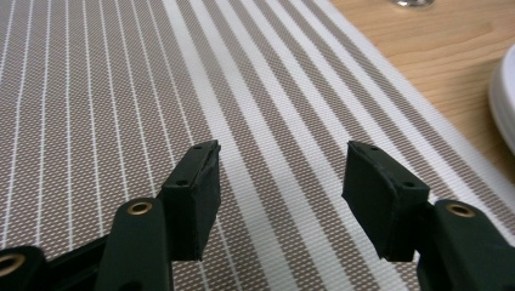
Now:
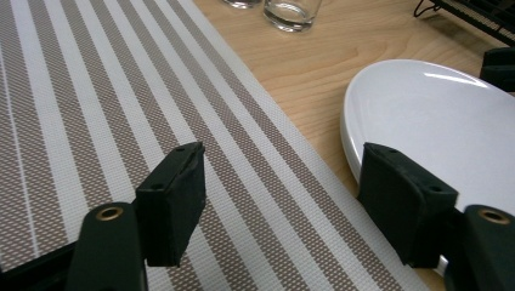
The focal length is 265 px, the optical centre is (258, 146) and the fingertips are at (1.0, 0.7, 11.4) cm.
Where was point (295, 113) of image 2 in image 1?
[429, 90]
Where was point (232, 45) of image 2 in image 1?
[352, 20]
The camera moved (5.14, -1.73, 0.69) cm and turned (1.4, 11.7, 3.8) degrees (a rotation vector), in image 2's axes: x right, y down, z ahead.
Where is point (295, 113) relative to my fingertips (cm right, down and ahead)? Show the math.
In image 1: (429, 90)
Lens distortion: small
Corrected for the turn = (429, 90) rotated by (-1.4, -11.7, -3.8) degrees = (357, 94)
Disparity in x = 357 - 295 = 62 px
Pixels from centre = 357 - 258 = 99 px
Depth = (focal length · move right - pixels from centre · move ahead) / disparity = (265 · 5.14 - 99 · 0.69) / 62 = (1362.1 - 68.31) / 62 = 1293.79 / 62 = 20.9 cm
Right of the camera = (x - centre x) · depth / focal length = (295 - 258) · 20.9 / 265 = 2.9 cm
Down from the camera = (y - centre y) · depth / focal length = (113 - 146) · 20.9 / 265 = -2.6 cm
From the fingertips = (right, down, depth) - fingertips = (2.9, -2.6, 20.9) - (1.0, 0.7, 11.4) = (1.9, -3.3, 9.5) cm
Between the fingers? no
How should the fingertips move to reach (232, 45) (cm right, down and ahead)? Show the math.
In image 1: (352, 20)
Lens distortion: small
Corrected for the turn = (352, 20) rotated by (-1.4, -11.7, -3.8) degrees = (286, 29)
Disparity in x = 286 - 232 = 54 px
Pixels from centre = 286 - 258 = 28 px
Depth = (focal length · move right - pixels from centre · move ahead) / disparity = (265 · 5.14 - 28 · 0.69) / 54 = (1362.1 - 19.32) / 54 = 1342.78 / 54 = 24.9 cm
Right of the camera = (x - centre x) · depth / focal length = (232 - 258) · 24.9 / 265 = -2.4 cm
Down from the camera = (y - centre y) · depth / focal length = (45 - 146) · 24.9 / 265 = -9.5 cm
From the fingertips = (right, down, depth) - fingertips = (-2.4, -9.5, 24.9) - (1.0, 0.7, 11.4) = (-3.4, -10.2, 13.5) cm
Between the fingers? no
